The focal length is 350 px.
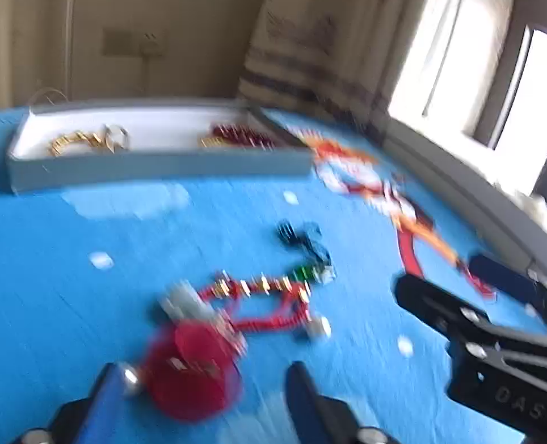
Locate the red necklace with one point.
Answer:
(257, 303)

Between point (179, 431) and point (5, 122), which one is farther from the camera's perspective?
point (5, 122)

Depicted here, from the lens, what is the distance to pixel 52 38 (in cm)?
72.0

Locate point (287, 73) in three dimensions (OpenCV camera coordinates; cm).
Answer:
(4.3, -33.6, 74.3)

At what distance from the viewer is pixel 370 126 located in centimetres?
61.4

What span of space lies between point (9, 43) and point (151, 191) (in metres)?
0.829

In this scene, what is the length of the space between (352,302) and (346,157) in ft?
0.960

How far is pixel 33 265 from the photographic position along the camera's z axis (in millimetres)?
176

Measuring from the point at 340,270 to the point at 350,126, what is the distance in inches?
18.91

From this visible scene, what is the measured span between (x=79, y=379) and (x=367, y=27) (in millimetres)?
713

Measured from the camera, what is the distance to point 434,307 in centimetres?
14.0

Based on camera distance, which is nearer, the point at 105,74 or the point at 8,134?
the point at 8,134

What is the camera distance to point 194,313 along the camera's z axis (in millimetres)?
166

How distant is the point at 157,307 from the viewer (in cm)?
17.8

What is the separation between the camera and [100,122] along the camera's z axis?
37.7cm

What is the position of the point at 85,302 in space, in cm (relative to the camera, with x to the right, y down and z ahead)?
(-10.1, 4.2, 16.6)

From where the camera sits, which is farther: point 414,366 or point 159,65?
point 159,65

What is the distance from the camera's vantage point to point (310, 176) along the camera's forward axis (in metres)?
0.383
